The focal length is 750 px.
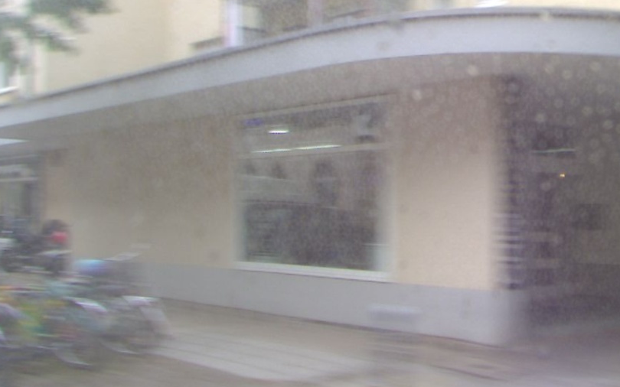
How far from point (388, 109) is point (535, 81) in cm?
199

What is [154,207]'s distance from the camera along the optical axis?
14.2 m

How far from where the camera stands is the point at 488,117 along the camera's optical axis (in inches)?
329

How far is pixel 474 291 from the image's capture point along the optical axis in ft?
27.7

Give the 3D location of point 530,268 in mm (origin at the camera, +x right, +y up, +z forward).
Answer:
(3411, -1124, 11330)

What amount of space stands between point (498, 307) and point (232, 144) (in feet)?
18.7

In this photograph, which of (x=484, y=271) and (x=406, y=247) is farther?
(x=406, y=247)

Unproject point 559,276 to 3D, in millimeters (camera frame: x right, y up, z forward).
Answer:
(4086, -1325, 11895)

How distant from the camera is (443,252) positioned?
349 inches

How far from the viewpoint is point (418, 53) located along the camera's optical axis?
7.45 m

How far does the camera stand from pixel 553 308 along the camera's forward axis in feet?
34.9

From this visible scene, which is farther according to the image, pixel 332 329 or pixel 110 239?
pixel 110 239

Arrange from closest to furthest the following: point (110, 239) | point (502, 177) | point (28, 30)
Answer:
point (502, 177), point (28, 30), point (110, 239)

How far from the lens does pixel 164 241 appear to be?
1398 cm

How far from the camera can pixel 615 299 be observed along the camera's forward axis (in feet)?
38.1

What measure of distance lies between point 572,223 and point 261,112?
213 inches

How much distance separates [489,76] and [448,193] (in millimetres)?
1423

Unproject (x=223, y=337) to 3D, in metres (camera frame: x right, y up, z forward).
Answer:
(-1.00, -1.69, 9.54)

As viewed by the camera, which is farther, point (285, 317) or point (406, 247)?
point (285, 317)

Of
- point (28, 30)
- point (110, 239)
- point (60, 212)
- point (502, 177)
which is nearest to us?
point (502, 177)

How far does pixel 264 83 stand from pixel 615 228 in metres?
6.18

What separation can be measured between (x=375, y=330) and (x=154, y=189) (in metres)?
6.08

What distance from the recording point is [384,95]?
969cm
